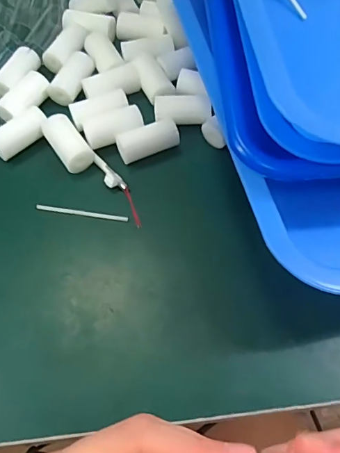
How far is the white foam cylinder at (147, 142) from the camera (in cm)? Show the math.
Opposite edges: (118, 151), (177, 128)
Physical size ~ 4.3 cm
Size in the image = sqrt((177 - 118)**2 + (151 - 128)**2) = 63 px
Focal length ~ 420 px
Depth = focal length * physical size / size in the image = 420 * 4.3 / 63 = 28.7 cm
